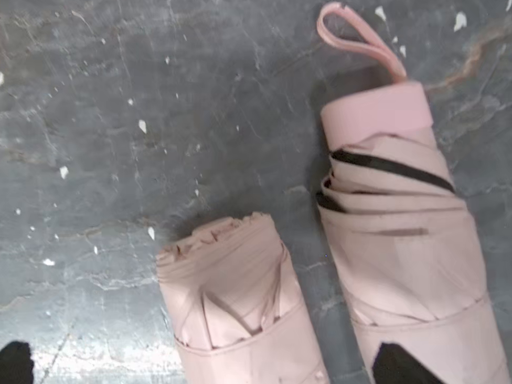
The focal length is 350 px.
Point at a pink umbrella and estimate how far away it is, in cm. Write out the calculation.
Position in the image: (396, 220)
Edge pixels: (329, 246), (465, 206)
Size in the image = sqrt((465 - 329)**2 + (246 - 206)**2) = 142 px
True size ~ 6.8 cm
Distance from the camera = focal length * true size / size in the image = 350 * 6.8 / 142 = 16.8 cm
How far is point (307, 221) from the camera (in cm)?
20.3
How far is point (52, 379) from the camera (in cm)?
19.4
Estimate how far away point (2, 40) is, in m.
0.20
